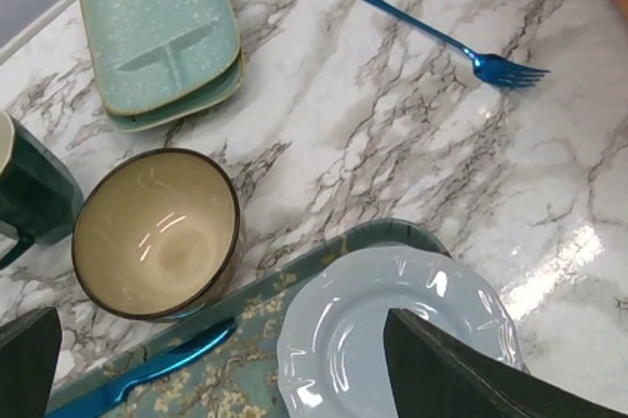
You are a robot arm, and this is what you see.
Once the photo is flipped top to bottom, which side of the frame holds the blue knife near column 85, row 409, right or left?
left

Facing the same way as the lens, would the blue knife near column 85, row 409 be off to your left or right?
left

